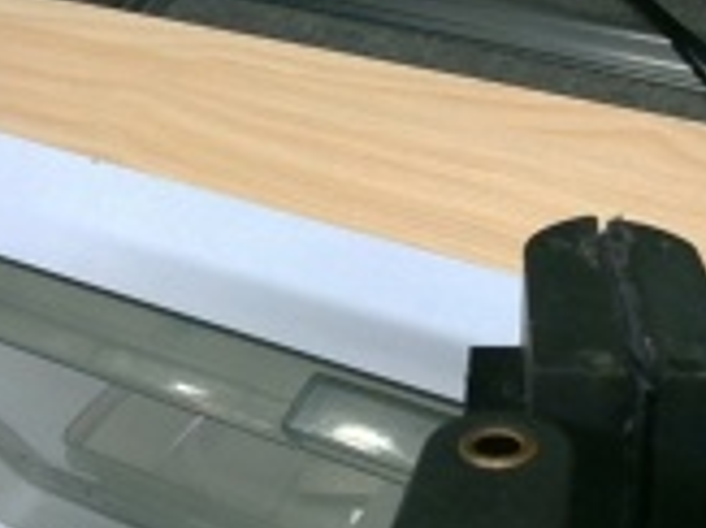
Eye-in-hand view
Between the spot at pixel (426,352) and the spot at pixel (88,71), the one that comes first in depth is the spot at pixel (426,352).
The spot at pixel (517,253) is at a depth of 13.6 inches.
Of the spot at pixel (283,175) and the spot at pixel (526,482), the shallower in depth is the spot at pixel (526,482).
